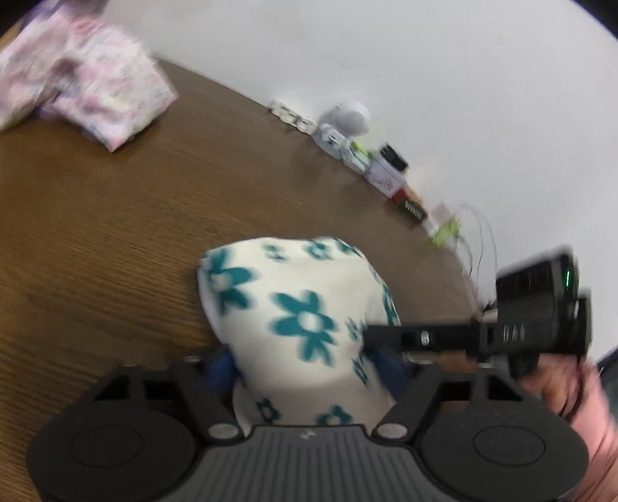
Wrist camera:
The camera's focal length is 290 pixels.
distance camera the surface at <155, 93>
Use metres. 0.208 metres
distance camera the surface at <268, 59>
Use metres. 0.455 metres
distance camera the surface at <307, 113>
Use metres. 0.560 metres
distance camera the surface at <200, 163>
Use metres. 0.253 metres
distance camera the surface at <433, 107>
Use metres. 0.560 metres
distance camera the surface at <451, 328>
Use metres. 0.141 metres
